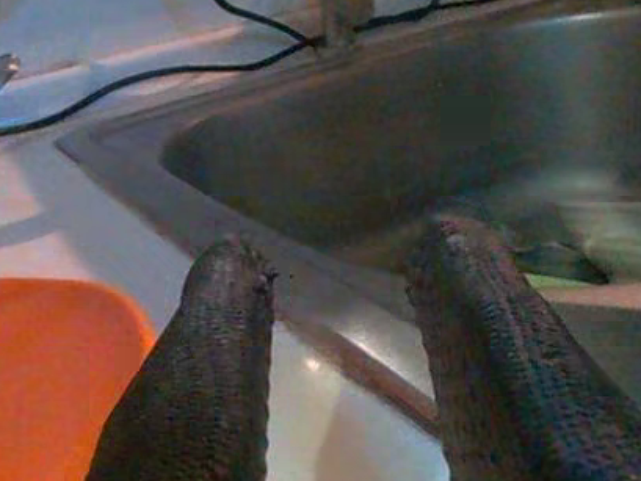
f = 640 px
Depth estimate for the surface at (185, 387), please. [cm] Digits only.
6.6

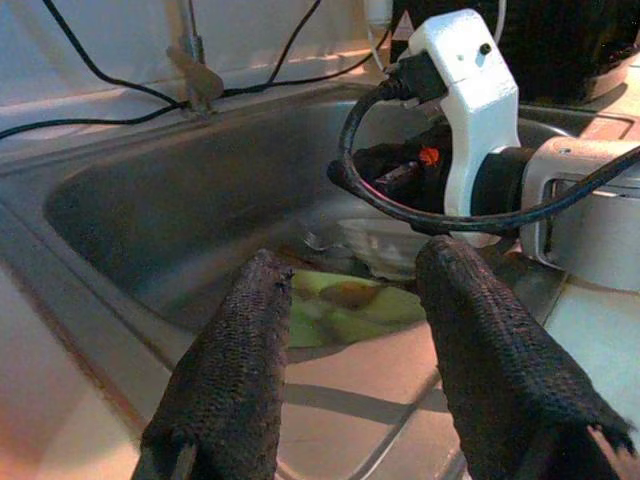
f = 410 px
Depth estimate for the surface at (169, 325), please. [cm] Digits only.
18.8

